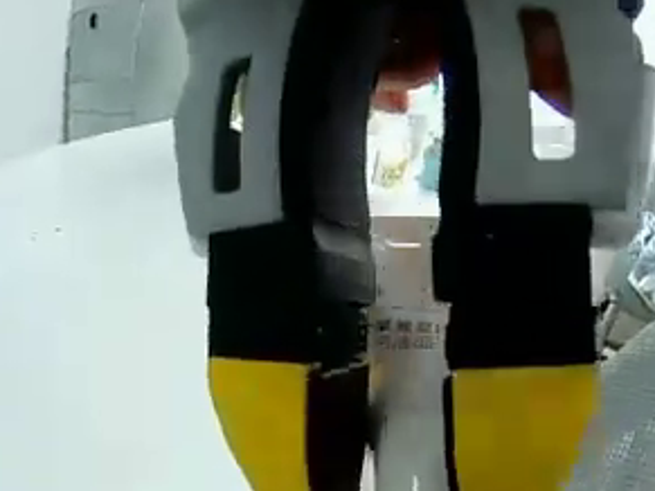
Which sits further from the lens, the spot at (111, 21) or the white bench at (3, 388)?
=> the spot at (111, 21)
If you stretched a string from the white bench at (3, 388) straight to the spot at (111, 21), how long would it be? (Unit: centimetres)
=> 329.3 cm
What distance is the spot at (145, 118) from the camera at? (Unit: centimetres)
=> 297.5 cm
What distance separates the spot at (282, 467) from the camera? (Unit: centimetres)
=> 7.6 cm
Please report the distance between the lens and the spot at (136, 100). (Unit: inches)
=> 116.2 in
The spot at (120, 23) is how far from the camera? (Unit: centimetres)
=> 280.7 cm
